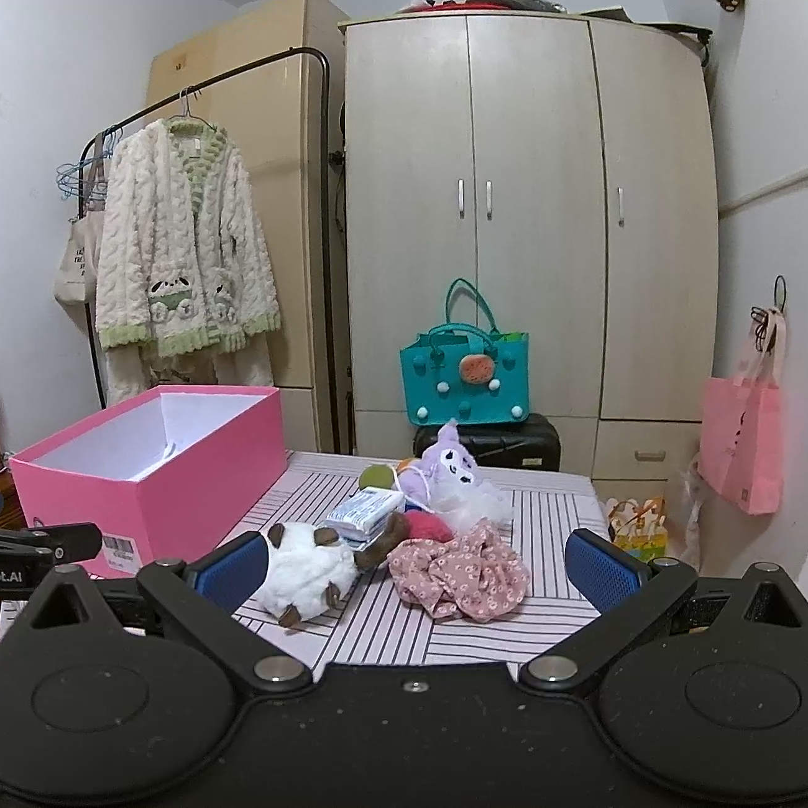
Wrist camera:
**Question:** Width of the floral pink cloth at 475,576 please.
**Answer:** 3.7 inches

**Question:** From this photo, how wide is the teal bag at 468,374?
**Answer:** 11.4 inches

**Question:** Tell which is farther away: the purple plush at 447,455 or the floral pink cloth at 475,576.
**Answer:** the purple plush

